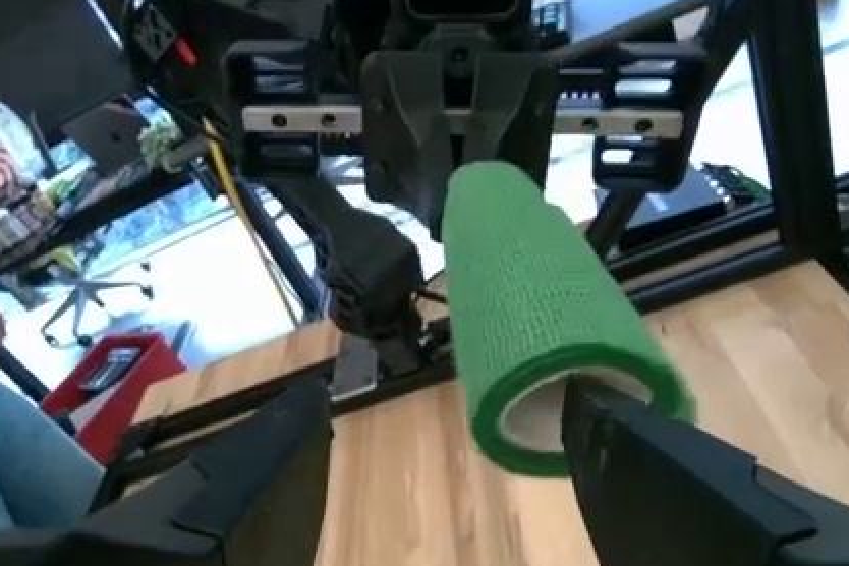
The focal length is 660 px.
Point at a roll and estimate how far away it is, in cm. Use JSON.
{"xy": [546, 326], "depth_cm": 11.4}
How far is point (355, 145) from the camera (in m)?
0.274
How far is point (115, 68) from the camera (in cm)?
311.0
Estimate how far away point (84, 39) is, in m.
3.050
